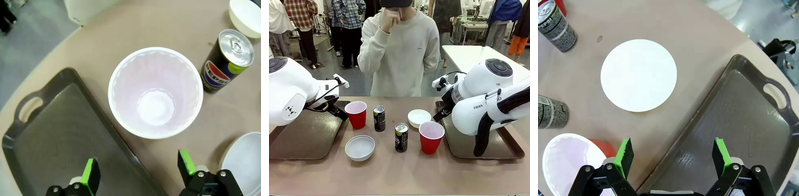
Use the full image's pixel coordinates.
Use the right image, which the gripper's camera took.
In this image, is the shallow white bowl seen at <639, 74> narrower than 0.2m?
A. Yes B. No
A

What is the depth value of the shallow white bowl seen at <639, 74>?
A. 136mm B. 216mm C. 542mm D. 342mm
B

